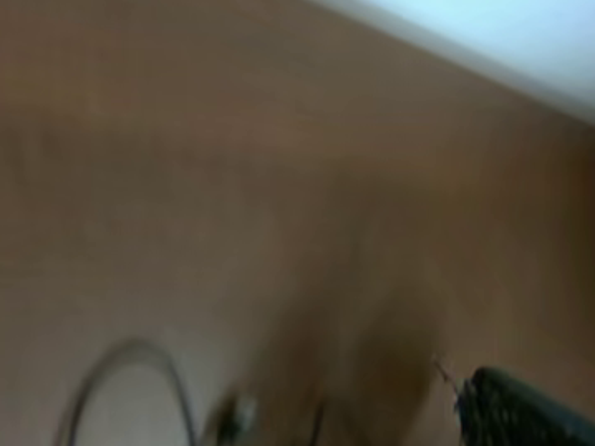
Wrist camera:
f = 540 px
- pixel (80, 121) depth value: 29.6 cm
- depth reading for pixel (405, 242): 50.5 cm
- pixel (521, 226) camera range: 67.1 cm
